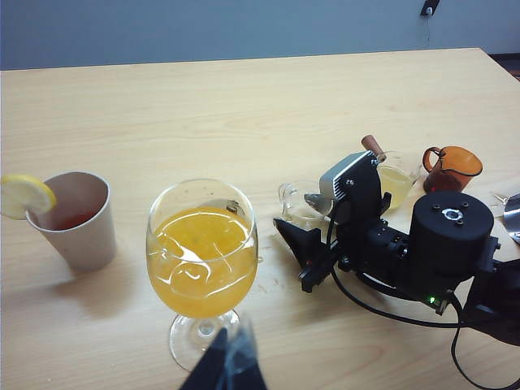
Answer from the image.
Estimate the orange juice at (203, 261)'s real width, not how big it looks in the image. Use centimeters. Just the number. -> 7.1
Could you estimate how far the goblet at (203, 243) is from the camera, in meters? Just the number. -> 0.251
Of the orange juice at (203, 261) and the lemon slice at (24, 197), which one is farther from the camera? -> lemon slice
